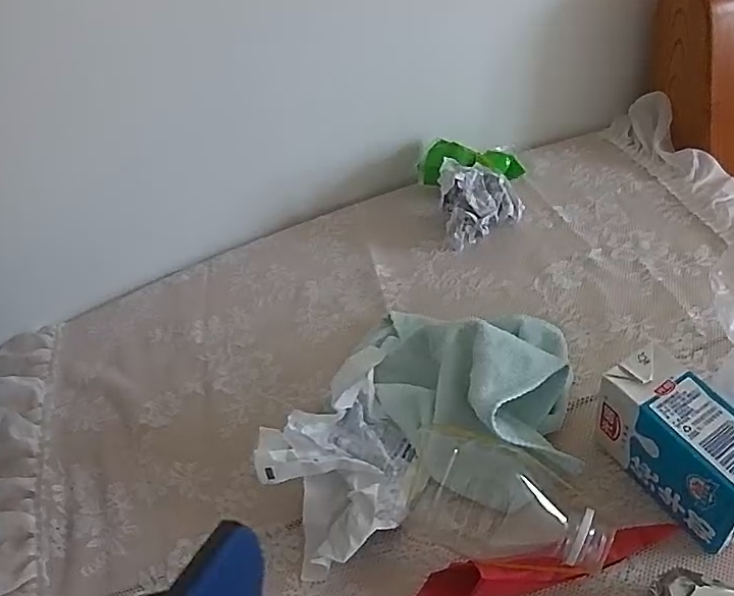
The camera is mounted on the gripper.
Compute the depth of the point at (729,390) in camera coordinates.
11.3 in.
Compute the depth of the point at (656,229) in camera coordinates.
18.8 in.
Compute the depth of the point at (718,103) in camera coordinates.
19.4 in.
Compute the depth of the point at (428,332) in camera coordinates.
14.9 in.
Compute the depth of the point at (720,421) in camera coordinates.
10.8 in.
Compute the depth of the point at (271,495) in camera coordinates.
14.7 in.
